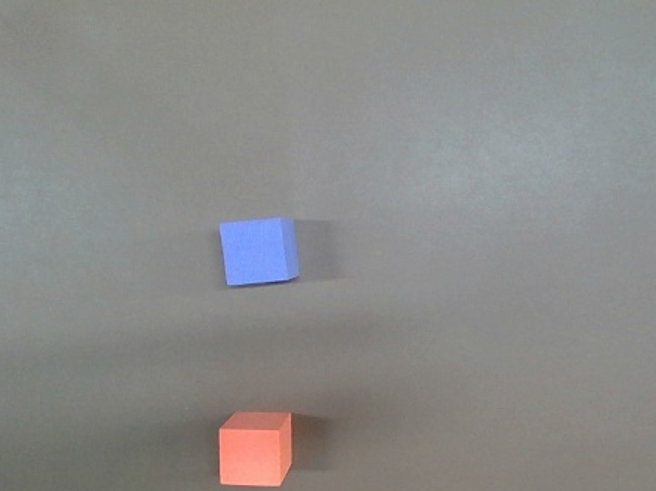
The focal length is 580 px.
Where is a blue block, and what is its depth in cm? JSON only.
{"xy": [258, 246], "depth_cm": 54.7}
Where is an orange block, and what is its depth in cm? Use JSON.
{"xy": [253, 438], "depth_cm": 58.0}
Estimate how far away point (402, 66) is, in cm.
57.5
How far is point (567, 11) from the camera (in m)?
0.566
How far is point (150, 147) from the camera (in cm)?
58.9
